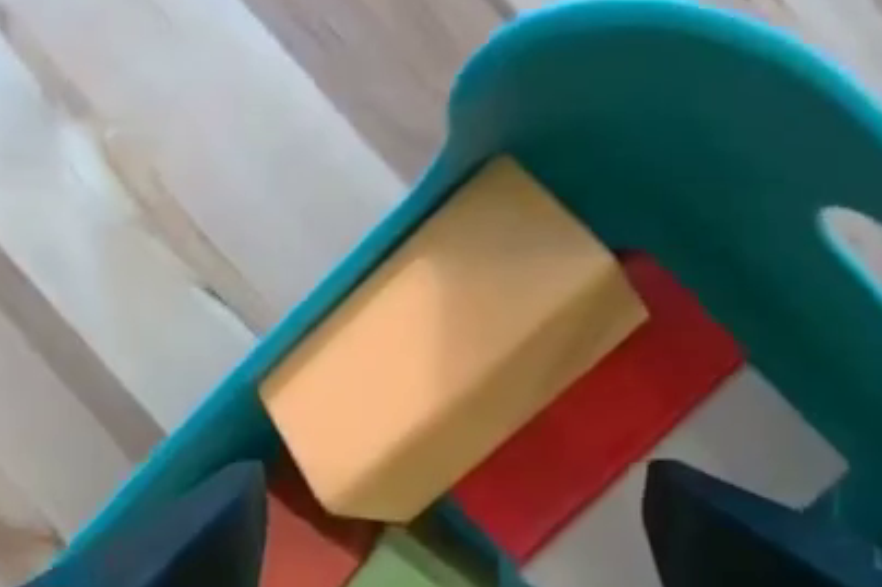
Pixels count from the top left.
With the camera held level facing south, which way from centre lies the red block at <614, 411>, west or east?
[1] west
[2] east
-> [1] west
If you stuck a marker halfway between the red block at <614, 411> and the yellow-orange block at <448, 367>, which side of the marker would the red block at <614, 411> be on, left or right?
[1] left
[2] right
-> [2] right
